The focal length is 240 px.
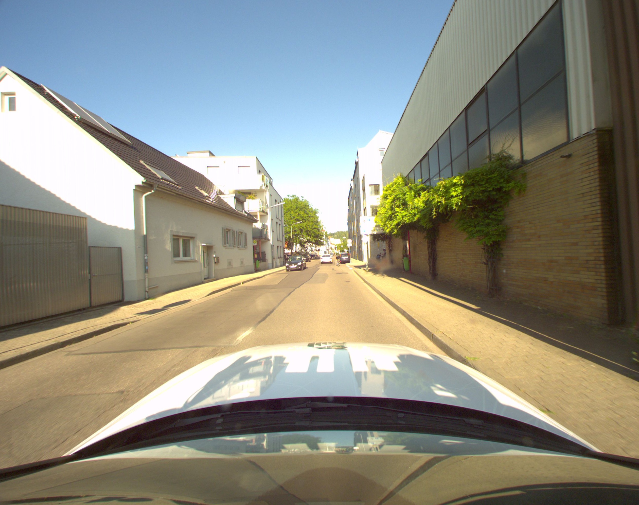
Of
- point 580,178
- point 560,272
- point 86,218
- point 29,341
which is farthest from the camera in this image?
point 86,218

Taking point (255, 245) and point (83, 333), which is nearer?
point (83, 333)

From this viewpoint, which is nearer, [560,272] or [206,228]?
[560,272]

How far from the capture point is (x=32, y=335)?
5808 millimetres

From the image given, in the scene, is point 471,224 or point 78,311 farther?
point 78,311

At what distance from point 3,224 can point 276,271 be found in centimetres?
1752

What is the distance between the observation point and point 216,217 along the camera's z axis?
15635 millimetres

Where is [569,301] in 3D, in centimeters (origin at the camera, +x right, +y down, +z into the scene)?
(437, 88, 426)

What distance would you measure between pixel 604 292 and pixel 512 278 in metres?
1.93

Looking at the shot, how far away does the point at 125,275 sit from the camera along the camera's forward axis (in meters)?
9.22

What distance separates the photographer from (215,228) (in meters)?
15.3

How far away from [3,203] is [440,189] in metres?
15.4

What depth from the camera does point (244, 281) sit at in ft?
48.8

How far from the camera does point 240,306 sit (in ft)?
25.5

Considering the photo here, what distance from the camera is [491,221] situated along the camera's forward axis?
599 cm

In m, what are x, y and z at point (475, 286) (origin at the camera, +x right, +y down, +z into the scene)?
(4.60, 1.05, 7.24)

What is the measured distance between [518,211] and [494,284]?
6.44 feet

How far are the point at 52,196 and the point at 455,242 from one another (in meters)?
15.0

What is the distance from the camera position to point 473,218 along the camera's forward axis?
6.87 metres

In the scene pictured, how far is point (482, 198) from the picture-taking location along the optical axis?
5679 millimetres

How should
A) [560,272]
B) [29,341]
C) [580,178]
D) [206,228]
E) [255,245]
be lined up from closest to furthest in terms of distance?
[580,178], [560,272], [29,341], [206,228], [255,245]

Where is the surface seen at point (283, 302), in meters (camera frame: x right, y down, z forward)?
(-1.38, 1.72, 8.15)

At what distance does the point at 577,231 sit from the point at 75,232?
12.6 meters
